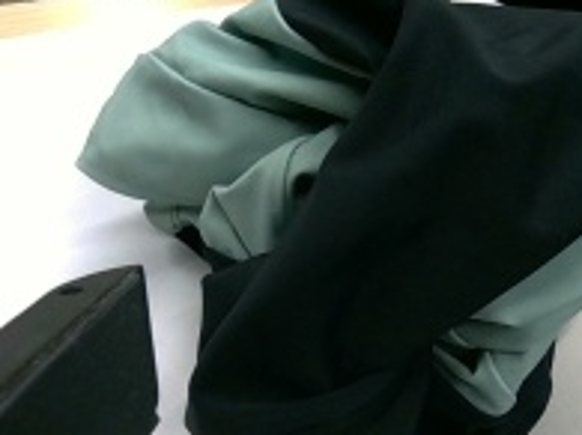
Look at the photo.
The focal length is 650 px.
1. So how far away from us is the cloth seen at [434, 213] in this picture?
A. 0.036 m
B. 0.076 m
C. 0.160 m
C.
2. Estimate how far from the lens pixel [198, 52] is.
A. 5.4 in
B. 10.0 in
B.
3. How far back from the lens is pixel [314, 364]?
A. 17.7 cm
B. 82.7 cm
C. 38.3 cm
A.
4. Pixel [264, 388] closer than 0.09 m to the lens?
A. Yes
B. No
B.
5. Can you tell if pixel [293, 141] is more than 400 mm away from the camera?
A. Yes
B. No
B.
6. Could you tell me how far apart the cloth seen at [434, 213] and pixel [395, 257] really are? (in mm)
16 mm
